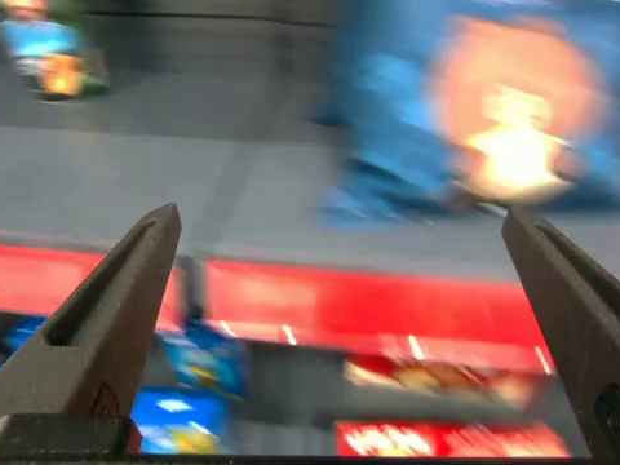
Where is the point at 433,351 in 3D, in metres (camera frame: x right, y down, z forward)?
(0.072, 0.069, 0.244)

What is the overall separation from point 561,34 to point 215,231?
0.226 m

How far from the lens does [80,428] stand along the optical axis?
60 millimetres

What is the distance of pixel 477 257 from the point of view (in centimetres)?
24.4

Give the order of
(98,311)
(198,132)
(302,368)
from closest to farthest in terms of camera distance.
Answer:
(98,311) → (198,132) → (302,368)

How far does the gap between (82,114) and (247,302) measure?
0.883 ft

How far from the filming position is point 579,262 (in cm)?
9.7

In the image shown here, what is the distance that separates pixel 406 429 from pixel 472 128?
378mm

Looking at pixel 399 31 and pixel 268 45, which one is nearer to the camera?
pixel 399 31

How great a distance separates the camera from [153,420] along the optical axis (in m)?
0.468

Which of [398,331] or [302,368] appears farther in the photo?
[302,368]

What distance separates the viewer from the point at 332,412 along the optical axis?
593mm

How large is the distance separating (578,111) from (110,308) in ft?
0.849

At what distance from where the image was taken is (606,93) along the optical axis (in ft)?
0.780

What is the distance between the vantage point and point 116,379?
82 mm

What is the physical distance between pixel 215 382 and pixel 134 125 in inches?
14.18

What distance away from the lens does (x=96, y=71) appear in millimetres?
412

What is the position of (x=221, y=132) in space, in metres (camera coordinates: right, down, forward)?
(-0.074, -0.085, 0.359)

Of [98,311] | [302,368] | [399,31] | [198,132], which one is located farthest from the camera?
[302,368]

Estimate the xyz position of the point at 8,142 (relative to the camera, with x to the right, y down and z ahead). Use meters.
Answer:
(-0.250, -0.074, 0.351)

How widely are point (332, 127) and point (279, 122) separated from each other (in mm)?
48

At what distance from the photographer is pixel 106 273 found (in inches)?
3.64
